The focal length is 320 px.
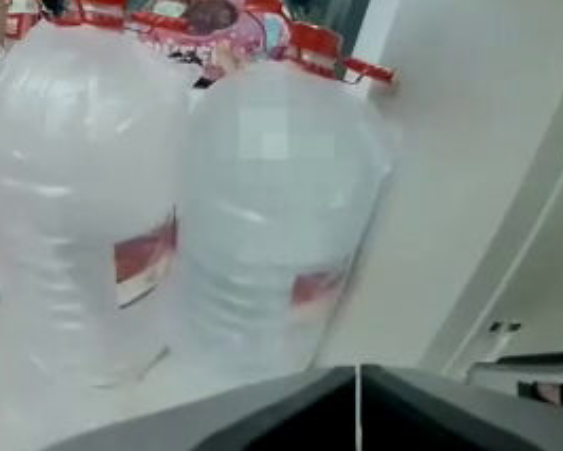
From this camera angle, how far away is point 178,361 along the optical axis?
51.1cm

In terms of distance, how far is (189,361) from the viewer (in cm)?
50.2

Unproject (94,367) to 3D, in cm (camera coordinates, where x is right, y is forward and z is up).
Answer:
(-26.9, 42.0, -19.6)

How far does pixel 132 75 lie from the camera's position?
304mm

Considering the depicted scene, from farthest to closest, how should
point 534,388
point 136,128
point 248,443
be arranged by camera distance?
point 136,128 → point 534,388 → point 248,443

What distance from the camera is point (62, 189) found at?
29.9 centimetres

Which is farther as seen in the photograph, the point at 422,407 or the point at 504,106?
the point at 504,106

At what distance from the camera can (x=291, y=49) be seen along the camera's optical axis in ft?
1.123

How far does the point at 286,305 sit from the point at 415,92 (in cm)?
30.4

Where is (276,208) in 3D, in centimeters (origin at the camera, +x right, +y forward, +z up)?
(-0.6, 33.3, 1.7)

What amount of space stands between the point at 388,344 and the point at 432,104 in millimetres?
255

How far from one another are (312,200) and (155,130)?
0.583ft

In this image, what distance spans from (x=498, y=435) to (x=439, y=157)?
0.262 metres

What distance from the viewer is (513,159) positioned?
0.575ft

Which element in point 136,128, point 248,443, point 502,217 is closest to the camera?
point 248,443

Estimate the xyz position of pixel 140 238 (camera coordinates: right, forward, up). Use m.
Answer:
(-0.166, 0.375, -0.015)

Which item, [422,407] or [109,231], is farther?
[109,231]

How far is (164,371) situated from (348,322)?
306 millimetres

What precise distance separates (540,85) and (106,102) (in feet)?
1.199

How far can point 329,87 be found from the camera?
0.340m

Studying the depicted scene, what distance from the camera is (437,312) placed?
0.234 meters

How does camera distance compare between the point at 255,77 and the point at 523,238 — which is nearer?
the point at 523,238

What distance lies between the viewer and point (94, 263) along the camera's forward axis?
13.86 inches
